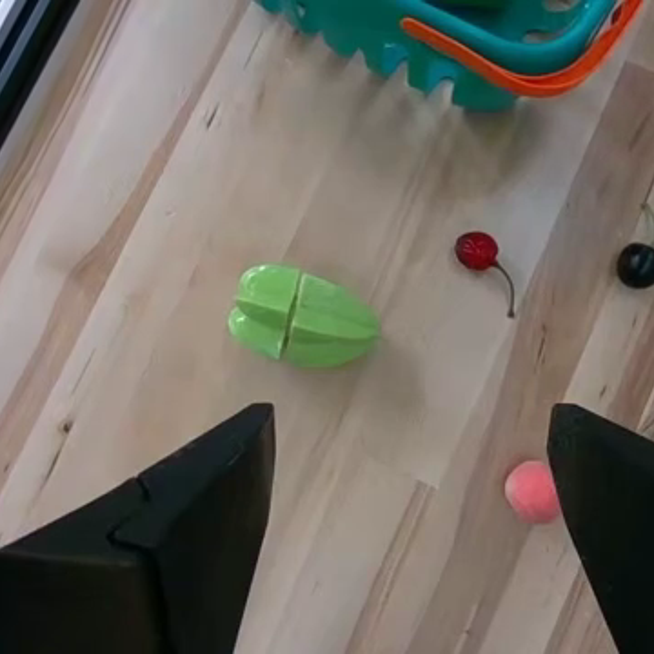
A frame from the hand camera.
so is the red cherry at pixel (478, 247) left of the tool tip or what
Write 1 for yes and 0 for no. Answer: 0
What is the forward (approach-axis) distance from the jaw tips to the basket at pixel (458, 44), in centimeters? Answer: roughly 20.9 cm
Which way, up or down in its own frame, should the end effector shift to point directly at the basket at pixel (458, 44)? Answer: up
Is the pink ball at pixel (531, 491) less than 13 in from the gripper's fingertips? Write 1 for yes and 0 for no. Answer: 1
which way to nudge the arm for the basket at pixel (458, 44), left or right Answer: right
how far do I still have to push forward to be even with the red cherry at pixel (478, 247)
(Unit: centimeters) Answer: roughly 22.4 cm
